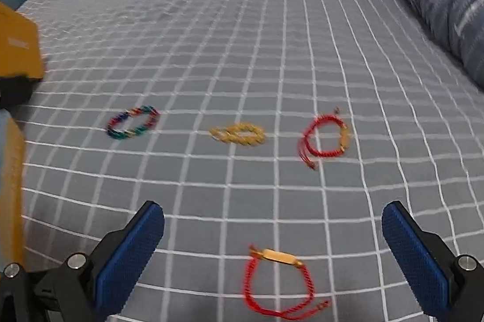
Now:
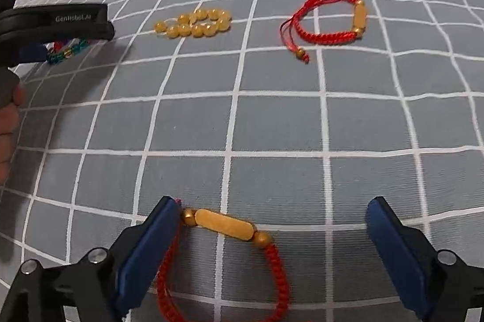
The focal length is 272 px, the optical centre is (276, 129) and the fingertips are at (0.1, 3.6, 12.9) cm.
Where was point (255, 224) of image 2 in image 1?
[294, 256]
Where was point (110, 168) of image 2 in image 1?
[200, 228]
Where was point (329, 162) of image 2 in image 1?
[328, 225]
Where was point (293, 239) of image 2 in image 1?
[312, 263]
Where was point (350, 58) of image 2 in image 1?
[338, 166]
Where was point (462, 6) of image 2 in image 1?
[412, 120]
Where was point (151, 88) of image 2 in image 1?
[220, 178]
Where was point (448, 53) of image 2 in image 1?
[397, 160]
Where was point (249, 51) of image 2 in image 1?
[280, 160]
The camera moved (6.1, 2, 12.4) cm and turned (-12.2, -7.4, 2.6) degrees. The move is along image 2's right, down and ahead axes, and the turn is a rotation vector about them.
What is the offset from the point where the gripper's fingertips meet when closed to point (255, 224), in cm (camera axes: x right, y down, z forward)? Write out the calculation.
In image 1: (294, 256)
Lens distortion: noticeable, but triangulation still works here
Corrected for the turn = (294, 256) rotated by (12.2, 7.4, -2.6) degrees = (332, 191)
Shift in x = 332 - 255 = 77 px
Pixels from centre = 332 - 276 = 56 px
Depth = (focal length * move right - pixels from centre * move ahead) / shift = (272 * 6.1 - 56 * 12.4) / 77 = (1659.2 - 694.4) / 77 = 964.8 / 77 = 12.5 cm
Right of the camera: about -1.0 cm
Down from the camera: about 4.6 cm
Offset = (right, down, depth) - fingertips = (-1.0, 4.6, 12.5) - (0.1, 3.6, 12.9) = (-1.1, 1.0, -0.4) cm
Between the fingers? yes
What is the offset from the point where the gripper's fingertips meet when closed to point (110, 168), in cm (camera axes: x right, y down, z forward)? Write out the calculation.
In image 1: (200, 228)
Lens distortion: too large to triangulate
Depth by eye: about 13.9 cm
Right of the camera: about -9.8 cm
Down from the camera: about 2.3 cm
Offset = (right, down, depth) - fingertips = (-9.8, 2.3, 13.9) - (0.1, 3.6, 12.9) = (-9.9, -1.3, 1.0) cm
Between the fingers? no
